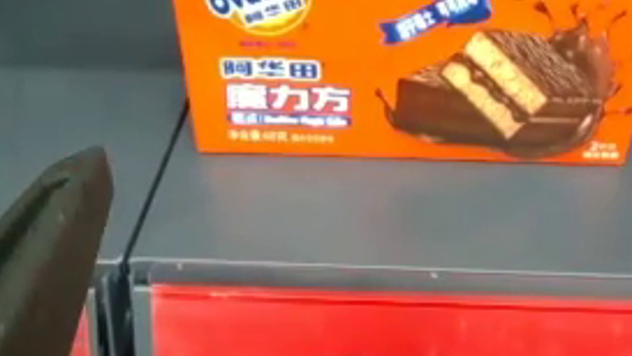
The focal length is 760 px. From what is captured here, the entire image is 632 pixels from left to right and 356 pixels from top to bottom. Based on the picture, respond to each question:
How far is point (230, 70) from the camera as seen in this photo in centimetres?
27.6

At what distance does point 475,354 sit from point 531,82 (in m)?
0.099

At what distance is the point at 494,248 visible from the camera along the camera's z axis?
0.841 feet

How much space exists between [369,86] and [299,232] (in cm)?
5.9

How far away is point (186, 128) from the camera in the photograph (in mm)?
319

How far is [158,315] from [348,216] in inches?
2.87

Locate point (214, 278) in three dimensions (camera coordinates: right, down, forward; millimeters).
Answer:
(-33, 33, 254)

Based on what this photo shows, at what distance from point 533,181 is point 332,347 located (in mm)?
101

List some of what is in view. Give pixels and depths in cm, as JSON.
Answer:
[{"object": "orange box", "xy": [413, 15], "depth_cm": 25.6}]

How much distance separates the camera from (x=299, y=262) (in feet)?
0.825

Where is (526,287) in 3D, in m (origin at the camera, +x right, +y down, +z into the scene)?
(0.070, 0.036, 0.248)

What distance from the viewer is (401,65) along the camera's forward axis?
268mm

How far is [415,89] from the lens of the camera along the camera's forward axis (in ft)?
0.898

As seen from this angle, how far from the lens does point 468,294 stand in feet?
0.816

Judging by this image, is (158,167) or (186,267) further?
(158,167)

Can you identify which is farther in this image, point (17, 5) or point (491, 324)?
point (17, 5)

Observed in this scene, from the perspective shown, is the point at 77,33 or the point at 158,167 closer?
the point at 158,167

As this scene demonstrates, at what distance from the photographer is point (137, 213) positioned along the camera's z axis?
10.93 inches
